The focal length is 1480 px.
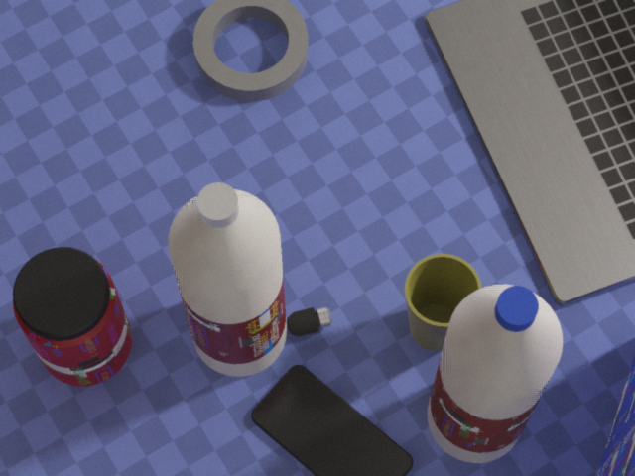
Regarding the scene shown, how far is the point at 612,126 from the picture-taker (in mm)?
1437

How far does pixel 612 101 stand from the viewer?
1447 mm

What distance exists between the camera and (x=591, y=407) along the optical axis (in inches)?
53.07

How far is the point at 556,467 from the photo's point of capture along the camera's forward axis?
4.356 ft

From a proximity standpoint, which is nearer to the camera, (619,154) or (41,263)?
(41,263)

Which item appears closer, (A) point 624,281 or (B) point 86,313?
(B) point 86,313

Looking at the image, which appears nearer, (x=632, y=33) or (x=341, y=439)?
(x=341, y=439)

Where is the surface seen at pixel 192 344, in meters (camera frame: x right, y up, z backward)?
(-0.115, -0.099, -1.371)

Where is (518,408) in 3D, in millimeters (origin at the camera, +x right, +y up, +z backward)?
(158, -134, -1160)

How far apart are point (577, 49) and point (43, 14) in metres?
0.539

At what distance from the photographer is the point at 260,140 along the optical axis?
1.447m

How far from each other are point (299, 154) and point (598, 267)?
0.307 meters

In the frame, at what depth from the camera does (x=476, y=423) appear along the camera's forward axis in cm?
120.6

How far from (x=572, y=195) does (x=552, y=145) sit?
56 mm

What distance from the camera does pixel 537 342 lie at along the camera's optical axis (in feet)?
3.571

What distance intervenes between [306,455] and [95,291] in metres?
0.247

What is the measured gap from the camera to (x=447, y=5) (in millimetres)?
1488
